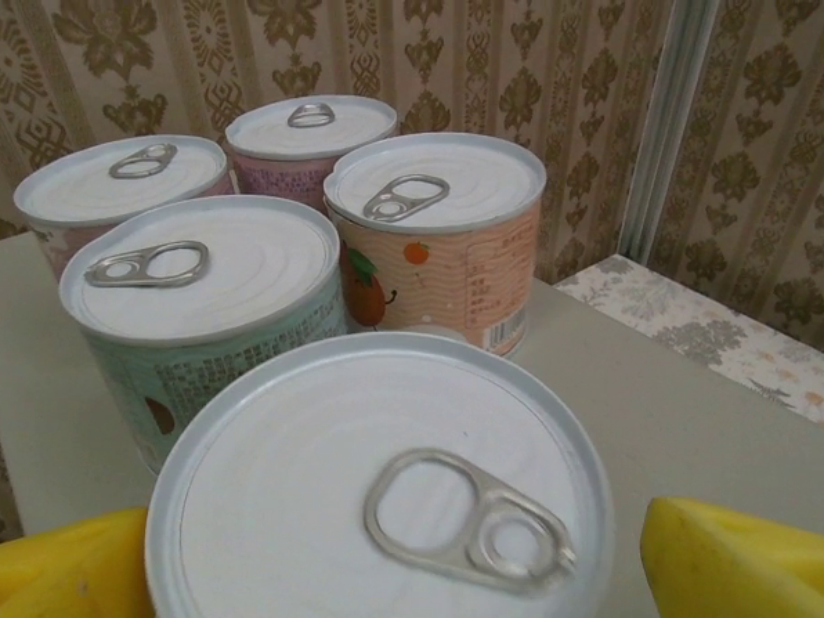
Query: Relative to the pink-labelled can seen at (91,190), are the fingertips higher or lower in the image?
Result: Lower.
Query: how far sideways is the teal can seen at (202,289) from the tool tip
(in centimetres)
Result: Left 5.2 cm.
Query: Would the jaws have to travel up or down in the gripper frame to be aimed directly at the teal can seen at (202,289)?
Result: Up.
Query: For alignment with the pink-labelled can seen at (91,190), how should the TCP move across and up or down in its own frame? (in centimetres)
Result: Left 11.1 cm and up 3.4 cm.
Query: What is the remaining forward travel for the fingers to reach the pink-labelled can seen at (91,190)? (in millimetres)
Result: 127 mm.
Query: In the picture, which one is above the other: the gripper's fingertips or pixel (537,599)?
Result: The gripper's fingertips.
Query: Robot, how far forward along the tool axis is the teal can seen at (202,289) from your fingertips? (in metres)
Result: 0.062 m.
